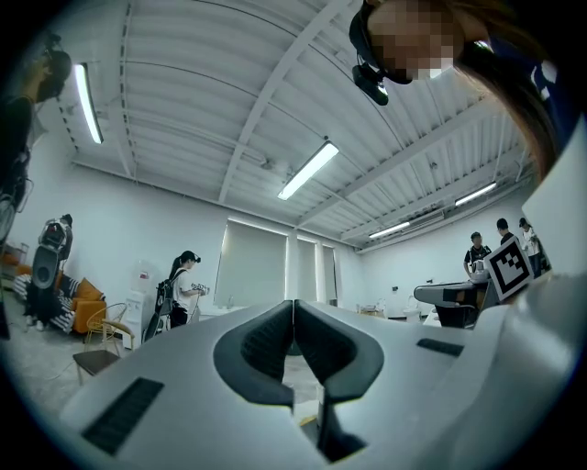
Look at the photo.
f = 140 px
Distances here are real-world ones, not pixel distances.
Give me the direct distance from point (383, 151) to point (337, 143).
Approximately 0.84 meters.
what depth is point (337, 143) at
1.86 meters.
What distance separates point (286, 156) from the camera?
About 2.10 meters.
